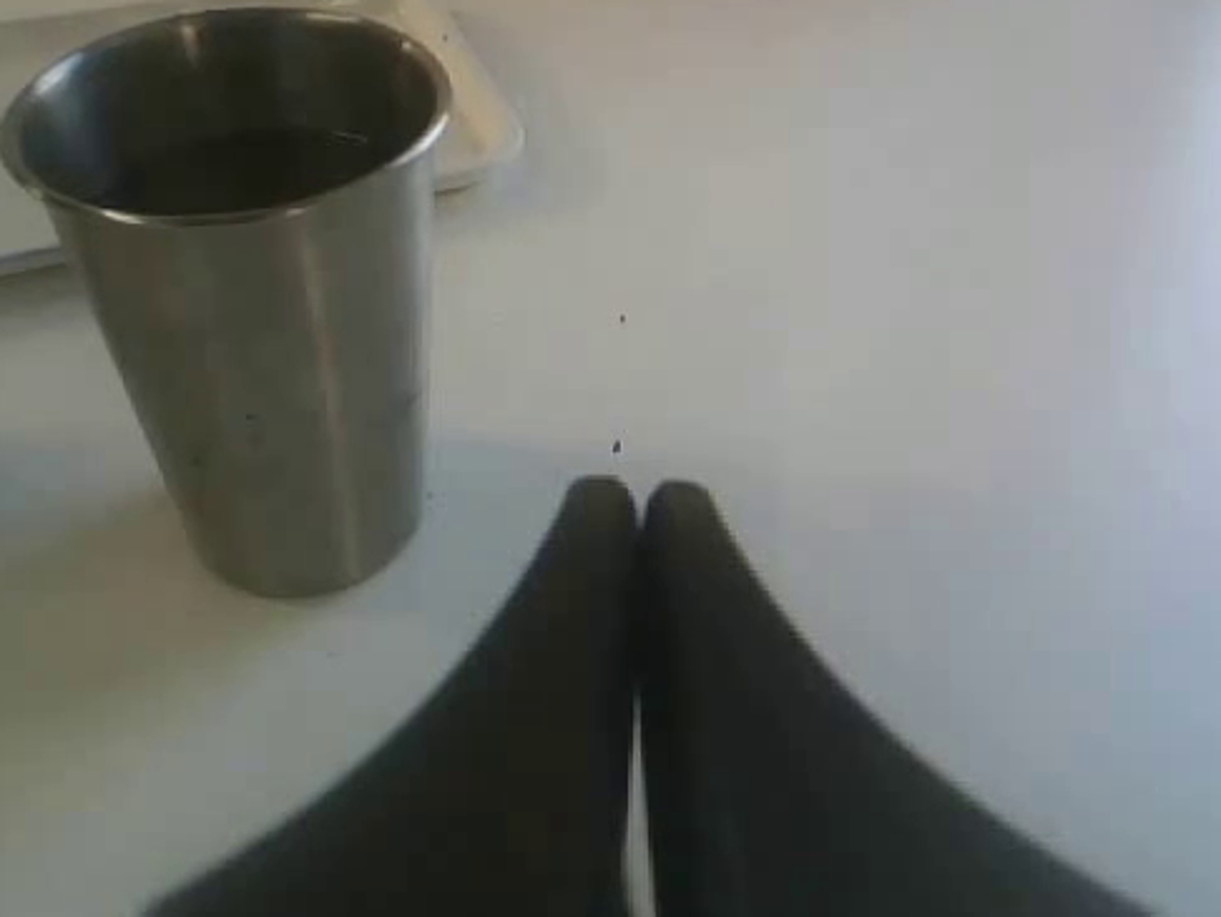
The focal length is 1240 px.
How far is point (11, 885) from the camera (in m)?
0.25
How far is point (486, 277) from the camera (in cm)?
42.0
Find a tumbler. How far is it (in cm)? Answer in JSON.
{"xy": [239, 292], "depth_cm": 23.5}
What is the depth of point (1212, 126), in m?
0.51
